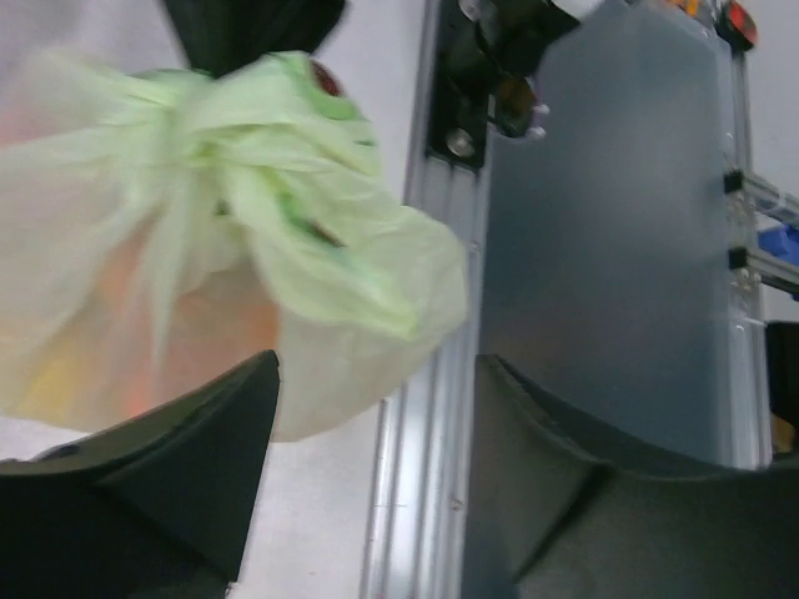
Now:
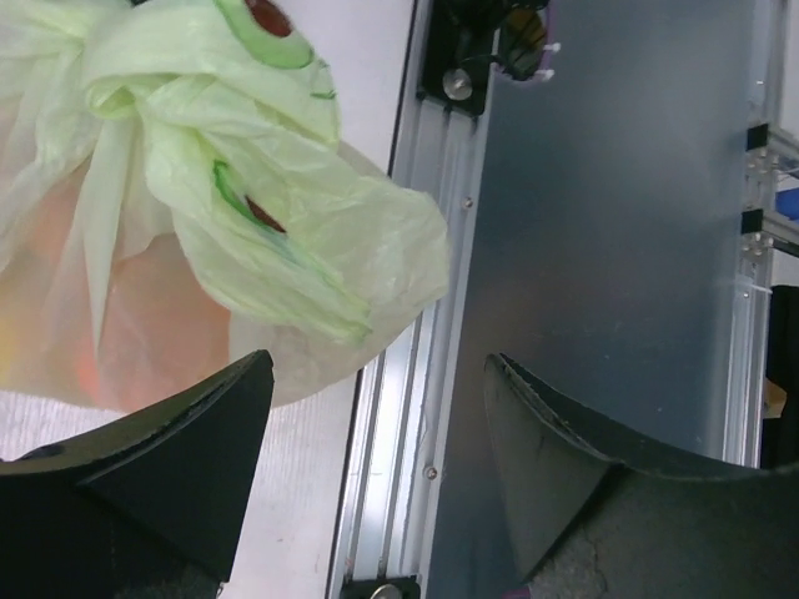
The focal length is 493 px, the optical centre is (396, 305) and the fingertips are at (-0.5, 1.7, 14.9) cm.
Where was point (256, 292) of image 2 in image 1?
[322, 299]
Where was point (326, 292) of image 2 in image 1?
[379, 293]
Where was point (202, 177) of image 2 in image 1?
[273, 205]
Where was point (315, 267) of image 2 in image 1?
[369, 273]
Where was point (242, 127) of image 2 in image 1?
[307, 165]
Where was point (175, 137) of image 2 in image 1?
[250, 175]
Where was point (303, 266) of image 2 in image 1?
[360, 273]
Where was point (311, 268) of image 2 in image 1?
[366, 274]
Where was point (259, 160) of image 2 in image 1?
[319, 191]
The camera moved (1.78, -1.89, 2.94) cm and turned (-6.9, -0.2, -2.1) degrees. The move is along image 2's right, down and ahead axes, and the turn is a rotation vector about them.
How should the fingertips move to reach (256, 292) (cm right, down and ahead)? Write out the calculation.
In image 1: (322, 299)
Lens distortion: small
Corrected for the turn = (322, 299) rotated by (6.9, 0.2, 2.1) degrees = (324, 237)
Parallax in x = 324 - 256 = 68 px
Pixels from centre = 324 - 396 = -72 px
Depth = (focal length * move right - pixels from centre * move ahead) / parallax = (493 * 1.78 - (-72) * 2.94) / 68 = (877.54 - (-211.68)) / 68 = 1089.22 / 68 = 16.0 cm
Right of the camera = (x - centre x) * depth / focal length = (256 - 396) * 16.0 / 493 = -4.5 cm
Down from the camera = (y - centre y) * depth / focal length = (292 - 305) * 16.0 / 493 = -0.4 cm
Offset = (right, down, depth) - fingertips = (-4.5, -0.4, 16.0) - (-0.5, 1.7, 14.9) = (-4.0, -2.1, 1.1) cm
Between the fingers? no
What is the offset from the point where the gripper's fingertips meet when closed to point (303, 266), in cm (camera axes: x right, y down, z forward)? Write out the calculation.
In image 1: (360, 273)
Lens distortion: small
Corrected for the turn = (360, 273) rotated by (6.9, 0.2, 2.1) degrees = (364, 211)
Parallax in x = 364 - 303 = 61 px
Pixels from centre = 364 - 396 = -32 px
Depth = (focal length * move right - pixels from centre * move ahead) / parallax = (493 * 1.78 - (-32) * 2.94) / 61 = (877.54 - (-94.08)) / 61 = 971.62 / 61 = 15.9 cm
Right of the camera = (x - centre x) * depth / focal length = (303 - 396) * 15.9 / 493 = -3.0 cm
Down from the camera = (y - centre y) * depth / focal length = (266 - 305) * 15.9 / 493 = -1.3 cm
Offset = (right, down, depth) - fingertips = (-3.0, -1.3, 15.9) - (-0.5, 1.7, 14.9) = (-2.5, -3.0, 1.0) cm
Between the fingers? no
